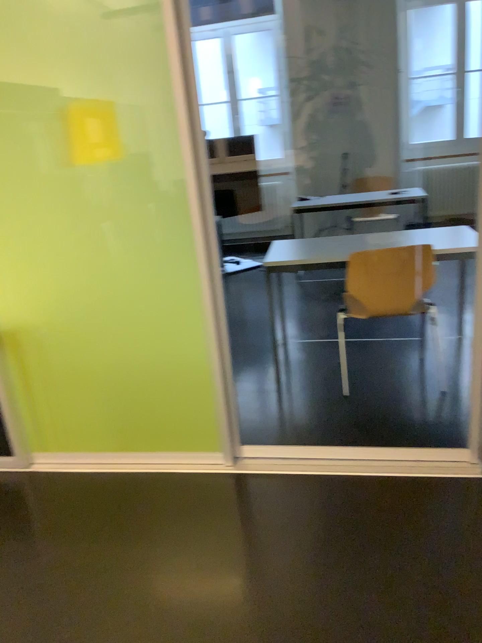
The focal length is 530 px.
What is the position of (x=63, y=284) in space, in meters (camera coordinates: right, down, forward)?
(-0.75, -0.13, 2.27)

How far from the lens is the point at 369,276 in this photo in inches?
109

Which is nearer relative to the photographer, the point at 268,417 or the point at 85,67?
the point at 85,67

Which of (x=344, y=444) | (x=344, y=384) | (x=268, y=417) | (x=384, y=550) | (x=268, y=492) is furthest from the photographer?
(x=344, y=384)

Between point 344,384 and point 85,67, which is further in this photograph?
point 344,384

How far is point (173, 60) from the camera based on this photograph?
1877 mm

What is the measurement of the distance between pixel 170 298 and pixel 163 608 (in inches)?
44.3

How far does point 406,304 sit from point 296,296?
192 cm

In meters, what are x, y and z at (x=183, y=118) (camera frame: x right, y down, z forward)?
(-0.21, -0.72, 1.96)

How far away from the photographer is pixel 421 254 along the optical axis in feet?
9.18

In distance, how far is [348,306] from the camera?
113 inches

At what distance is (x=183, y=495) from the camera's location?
2.26 meters

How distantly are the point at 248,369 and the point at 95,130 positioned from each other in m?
1.83

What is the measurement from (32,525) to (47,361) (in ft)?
2.25

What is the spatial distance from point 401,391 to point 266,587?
4.84ft

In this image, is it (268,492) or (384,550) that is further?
(268,492)

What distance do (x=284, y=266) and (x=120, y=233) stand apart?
1188mm

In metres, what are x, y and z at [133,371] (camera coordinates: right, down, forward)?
(-0.47, 0.25, 2.36)

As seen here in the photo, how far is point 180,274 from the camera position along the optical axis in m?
2.17

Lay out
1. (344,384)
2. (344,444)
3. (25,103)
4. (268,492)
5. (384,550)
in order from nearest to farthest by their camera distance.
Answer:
(384,550) < (25,103) < (268,492) < (344,444) < (344,384)

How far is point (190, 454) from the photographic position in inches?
96.1

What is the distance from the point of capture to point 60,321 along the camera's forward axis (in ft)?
7.66

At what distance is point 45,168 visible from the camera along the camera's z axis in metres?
2.11
